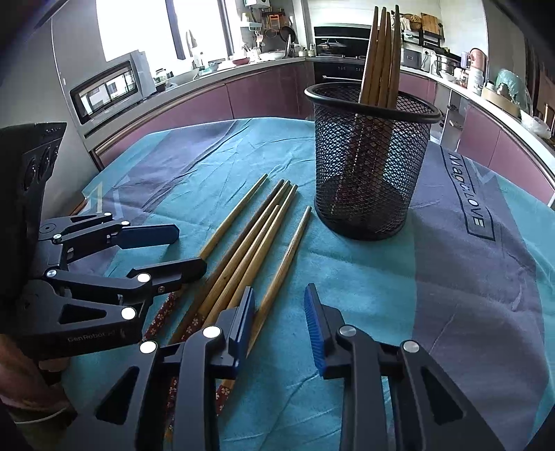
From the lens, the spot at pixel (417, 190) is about 18.0 centimeters away.
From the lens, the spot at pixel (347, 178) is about 12.4 centimeters away.
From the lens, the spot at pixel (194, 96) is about 69.5 centimeters away.
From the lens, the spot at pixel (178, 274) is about 12.1 centimeters away.
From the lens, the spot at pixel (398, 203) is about 12.8 centimeters away.
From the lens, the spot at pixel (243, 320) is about 9.0 centimeters away.
